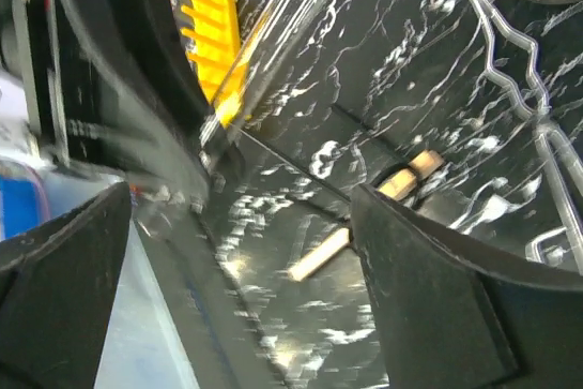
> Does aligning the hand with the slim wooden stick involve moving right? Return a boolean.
True
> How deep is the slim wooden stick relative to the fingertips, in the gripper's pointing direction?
108 mm.
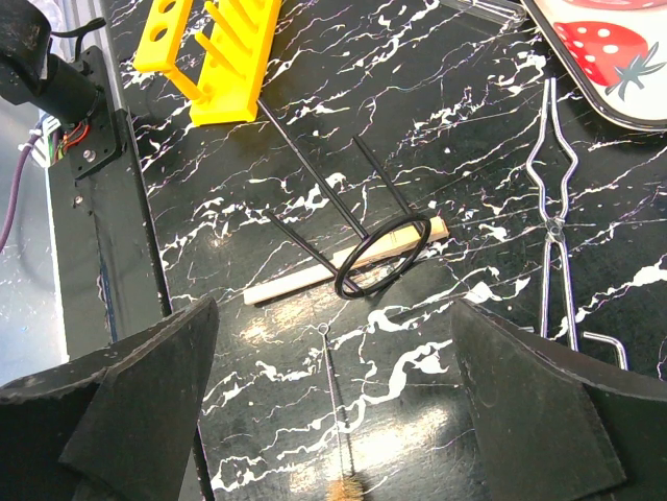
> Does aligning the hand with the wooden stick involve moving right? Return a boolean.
True
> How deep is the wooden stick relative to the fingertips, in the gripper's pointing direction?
127 mm.
